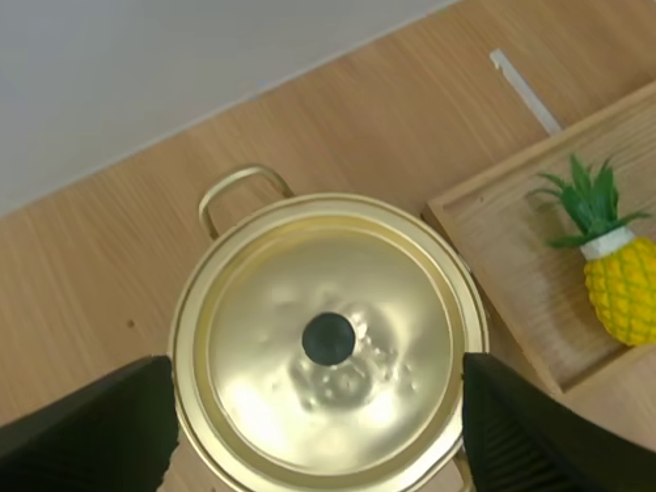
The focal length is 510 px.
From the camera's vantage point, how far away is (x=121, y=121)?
360 mm

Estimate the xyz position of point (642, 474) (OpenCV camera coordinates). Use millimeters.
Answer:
(38, 28, 58)

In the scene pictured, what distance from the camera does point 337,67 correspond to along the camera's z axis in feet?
1.36

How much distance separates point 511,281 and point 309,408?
0.17m

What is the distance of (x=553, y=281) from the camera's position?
347 mm

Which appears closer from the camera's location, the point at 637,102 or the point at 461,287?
the point at 461,287

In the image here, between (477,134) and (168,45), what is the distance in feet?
0.76

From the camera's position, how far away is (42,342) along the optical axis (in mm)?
358

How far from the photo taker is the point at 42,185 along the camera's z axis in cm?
37.9

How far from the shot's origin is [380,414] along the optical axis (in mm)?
266

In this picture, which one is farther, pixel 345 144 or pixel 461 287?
pixel 345 144

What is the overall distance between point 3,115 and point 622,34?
464 millimetres

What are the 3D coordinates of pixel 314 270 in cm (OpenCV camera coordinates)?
(-0.7, 1.4, 29.2)

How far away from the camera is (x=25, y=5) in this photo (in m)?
0.25

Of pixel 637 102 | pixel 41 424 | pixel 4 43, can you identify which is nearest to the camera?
pixel 41 424

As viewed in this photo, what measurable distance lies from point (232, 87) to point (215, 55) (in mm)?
43

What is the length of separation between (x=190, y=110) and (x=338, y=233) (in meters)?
0.17

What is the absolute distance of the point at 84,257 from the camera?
0.38 metres

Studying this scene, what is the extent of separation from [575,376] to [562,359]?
0.045 ft

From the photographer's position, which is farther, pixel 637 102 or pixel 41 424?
pixel 637 102

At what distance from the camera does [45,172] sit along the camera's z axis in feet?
1.21

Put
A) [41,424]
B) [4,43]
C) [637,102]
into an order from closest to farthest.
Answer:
1. [41,424]
2. [4,43]
3. [637,102]

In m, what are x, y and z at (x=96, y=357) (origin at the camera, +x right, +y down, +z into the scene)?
(-0.154, 0.075, 0.354)
